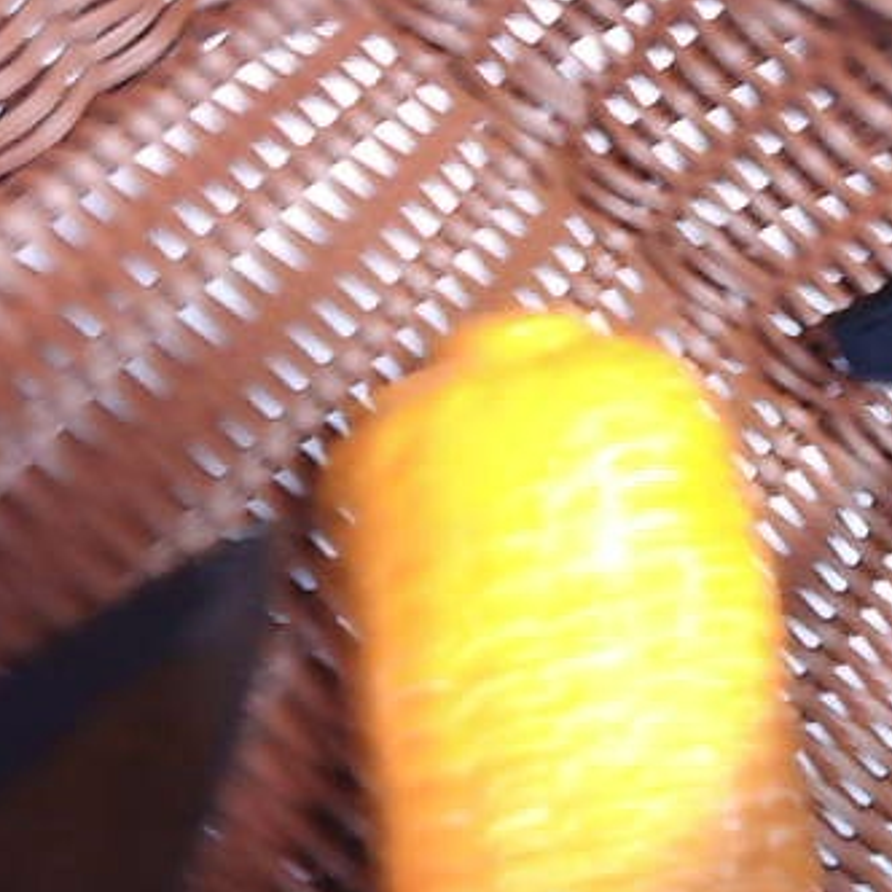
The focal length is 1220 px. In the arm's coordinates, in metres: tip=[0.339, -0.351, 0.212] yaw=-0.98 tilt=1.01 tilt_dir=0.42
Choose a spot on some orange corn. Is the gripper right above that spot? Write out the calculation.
Orange corn: at (568, 691)
Where the gripper would land: (540, 675)
Error right in the image ≈ 0.003 m
Error up in the image ≈ -0.002 m
Image right, in the arm's axes = (cos(yaw), sin(yaw)) = (cos(-0.98), sin(-0.98)) = (0.557, -0.830)
Image up, in the arm's axes = (-sin(yaw), cos(yaw)) = (0.830, 0.557)
Move = error right × image right + error up × image up = 0.003 × (0.557, -0.830) + (-0.002) × (0.830, 0.557) = (0.000, -0.004) m
New position = tip + move = (0.339, -0.351) + (0.000, -0.004) = (0.339, -0.355) m
Distance to move = √(0.000² + (-0.004)²) = 0.004 m
Lined up (within 0.02 m)? 0.004 < 0.02, so yes
